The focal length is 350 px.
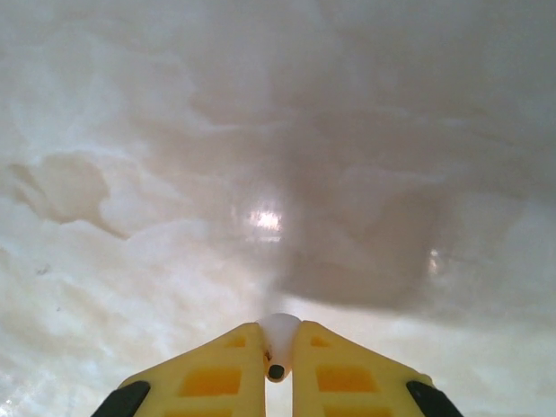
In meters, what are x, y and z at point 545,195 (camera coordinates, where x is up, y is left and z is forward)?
(0.003, -0.054, 0.070)

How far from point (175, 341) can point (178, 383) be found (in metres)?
0.074

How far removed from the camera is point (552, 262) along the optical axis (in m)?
0.076

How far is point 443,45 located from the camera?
0.064 meters

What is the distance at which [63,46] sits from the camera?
8.8cm

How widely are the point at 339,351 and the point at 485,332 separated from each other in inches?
1.68

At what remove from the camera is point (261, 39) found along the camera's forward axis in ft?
0.240

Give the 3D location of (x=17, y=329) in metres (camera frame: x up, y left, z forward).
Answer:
(-0.058, 0.125, 0.168)

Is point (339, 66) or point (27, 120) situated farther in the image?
point (27, 120)

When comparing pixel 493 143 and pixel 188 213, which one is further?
pixel 188 213

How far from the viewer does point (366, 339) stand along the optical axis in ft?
0.337

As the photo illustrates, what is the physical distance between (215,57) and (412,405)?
7.7 cm

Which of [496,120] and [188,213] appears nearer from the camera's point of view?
[496,120]

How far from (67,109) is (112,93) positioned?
0.017 m

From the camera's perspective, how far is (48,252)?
131mm

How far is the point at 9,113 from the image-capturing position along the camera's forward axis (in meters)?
0.105

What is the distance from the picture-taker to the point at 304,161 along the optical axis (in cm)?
8.3

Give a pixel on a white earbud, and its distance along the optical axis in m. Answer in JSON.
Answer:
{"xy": [279, 334], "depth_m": 0.084}
